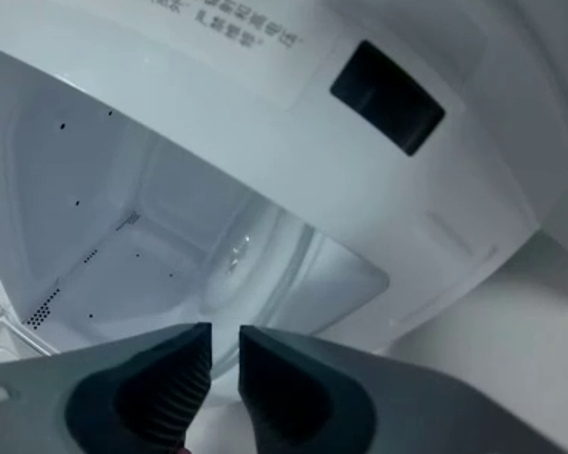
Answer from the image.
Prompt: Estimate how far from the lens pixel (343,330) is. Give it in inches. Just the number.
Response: 3.2

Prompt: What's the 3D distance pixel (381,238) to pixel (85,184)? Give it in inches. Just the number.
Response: 10.5

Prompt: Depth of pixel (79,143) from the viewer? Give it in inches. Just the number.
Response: 5.7

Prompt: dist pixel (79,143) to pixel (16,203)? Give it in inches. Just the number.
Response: 3.2

